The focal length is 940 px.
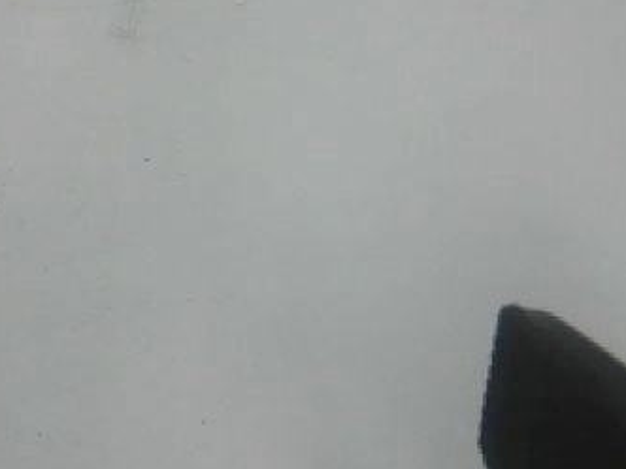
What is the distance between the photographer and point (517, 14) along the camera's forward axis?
52.2 cm

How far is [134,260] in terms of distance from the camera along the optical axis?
409 millimetres

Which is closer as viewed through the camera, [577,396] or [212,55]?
[577,396]

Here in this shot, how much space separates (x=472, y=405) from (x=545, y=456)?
0.931 ft

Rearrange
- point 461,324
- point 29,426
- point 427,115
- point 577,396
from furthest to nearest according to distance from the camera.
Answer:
point 427,115 > point 461,324 > point 29,426 > point 577,396

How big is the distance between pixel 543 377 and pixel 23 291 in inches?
12.72

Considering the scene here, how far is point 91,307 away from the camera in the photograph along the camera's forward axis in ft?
1.294

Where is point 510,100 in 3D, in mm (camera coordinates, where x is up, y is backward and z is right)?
(68, -484, 99)

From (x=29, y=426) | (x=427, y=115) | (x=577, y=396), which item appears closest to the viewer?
(x=577, y=396)

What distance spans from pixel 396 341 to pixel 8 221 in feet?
0.583

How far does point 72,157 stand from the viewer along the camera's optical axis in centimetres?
43.7

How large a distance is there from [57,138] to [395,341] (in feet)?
0.605

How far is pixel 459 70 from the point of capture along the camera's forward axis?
493mm

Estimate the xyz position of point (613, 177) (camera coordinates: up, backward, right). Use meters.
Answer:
(0.028, -0.461, 0.140)

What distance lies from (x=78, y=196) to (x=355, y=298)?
133 mm

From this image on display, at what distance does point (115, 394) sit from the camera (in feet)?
1.230

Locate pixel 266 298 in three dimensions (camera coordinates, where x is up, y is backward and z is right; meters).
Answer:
(-0.027, -0.404, -0.020)

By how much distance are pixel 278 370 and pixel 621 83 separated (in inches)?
9.59

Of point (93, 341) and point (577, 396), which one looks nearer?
point (577, 396)

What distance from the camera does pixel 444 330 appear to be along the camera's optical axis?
40.5 centimetres

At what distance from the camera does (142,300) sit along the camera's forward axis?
0.399 metres

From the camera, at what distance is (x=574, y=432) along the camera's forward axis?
0.102 metres

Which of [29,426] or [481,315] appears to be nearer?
[29,426]
